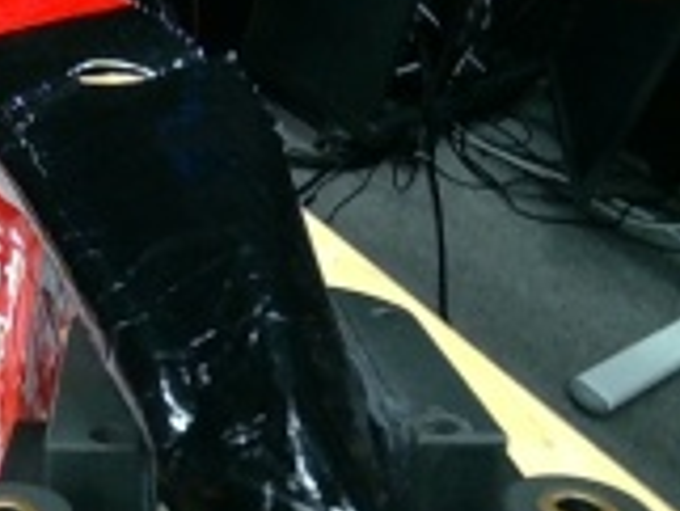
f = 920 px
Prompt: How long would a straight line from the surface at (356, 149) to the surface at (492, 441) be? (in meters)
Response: I get 1.73 meters.

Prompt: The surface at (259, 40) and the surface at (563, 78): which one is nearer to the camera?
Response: The surface at (259, 40) sits closer.

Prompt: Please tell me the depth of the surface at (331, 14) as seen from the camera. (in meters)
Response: 1.65 meters, roughly.

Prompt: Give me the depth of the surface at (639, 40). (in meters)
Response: Its depth is about 1.68 meters.

